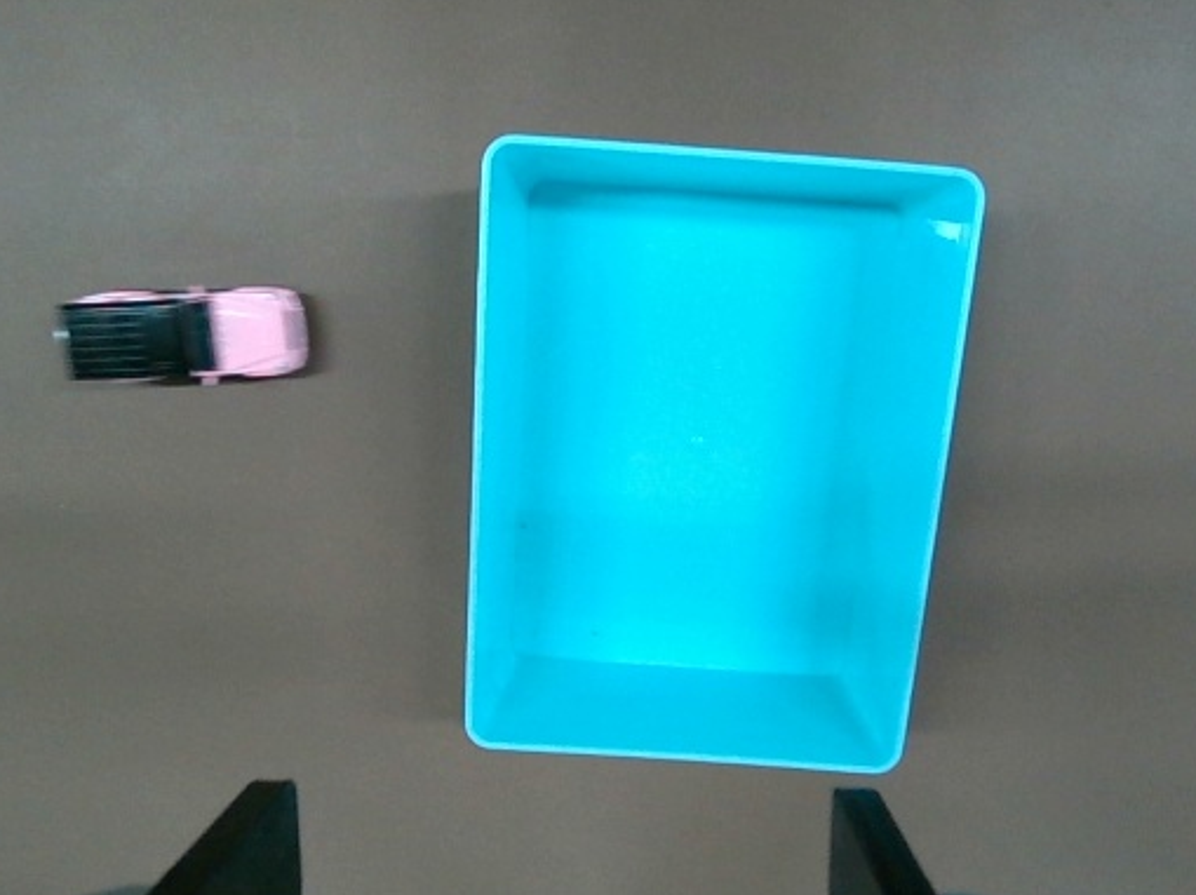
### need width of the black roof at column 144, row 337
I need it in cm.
4.3

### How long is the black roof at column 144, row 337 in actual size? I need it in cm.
8.6

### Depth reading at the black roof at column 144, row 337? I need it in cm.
51.9

